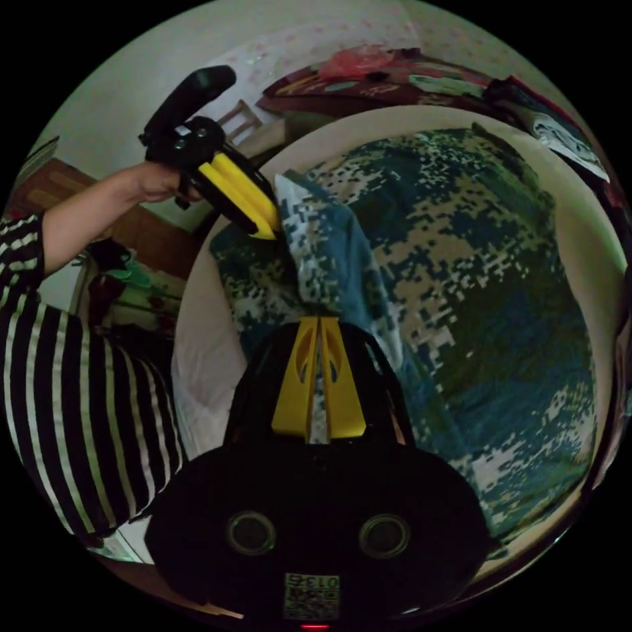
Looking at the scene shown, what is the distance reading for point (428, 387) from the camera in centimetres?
13.4

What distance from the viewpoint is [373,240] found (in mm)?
177

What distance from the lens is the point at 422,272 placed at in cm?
15.6

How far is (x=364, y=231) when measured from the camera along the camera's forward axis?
0.182m

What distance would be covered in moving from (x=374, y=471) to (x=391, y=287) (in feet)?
0.496

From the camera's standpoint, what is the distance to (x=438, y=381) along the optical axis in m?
0.133

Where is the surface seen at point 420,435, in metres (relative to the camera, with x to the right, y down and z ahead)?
(0.093, 0.105, 0.130)

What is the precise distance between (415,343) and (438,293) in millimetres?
50

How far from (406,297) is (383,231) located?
7.5cm

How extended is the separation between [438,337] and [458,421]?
0.079m

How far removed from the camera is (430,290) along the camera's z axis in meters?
0.151

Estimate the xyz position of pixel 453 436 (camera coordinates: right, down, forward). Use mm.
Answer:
(122, 106, 117)

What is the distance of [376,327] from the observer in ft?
0.521

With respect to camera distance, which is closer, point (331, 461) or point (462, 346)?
point (331, 461)

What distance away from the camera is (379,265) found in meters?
0.169

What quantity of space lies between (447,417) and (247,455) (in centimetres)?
16.1

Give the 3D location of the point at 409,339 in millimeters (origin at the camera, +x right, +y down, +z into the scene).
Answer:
(81, 20, 150)

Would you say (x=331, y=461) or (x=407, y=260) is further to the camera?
(x=407, y=260)

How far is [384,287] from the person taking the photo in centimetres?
16.3

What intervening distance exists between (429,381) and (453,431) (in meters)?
0.054
